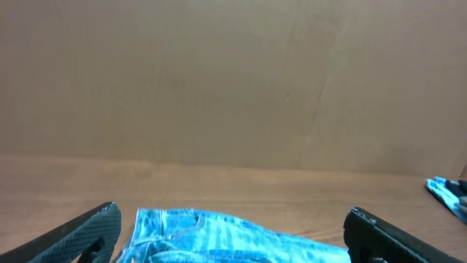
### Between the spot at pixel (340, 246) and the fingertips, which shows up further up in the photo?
the fingertips

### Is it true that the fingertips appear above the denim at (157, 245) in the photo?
yep

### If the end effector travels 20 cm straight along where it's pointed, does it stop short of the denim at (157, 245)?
nope

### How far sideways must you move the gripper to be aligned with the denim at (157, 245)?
9.2 cm to the left

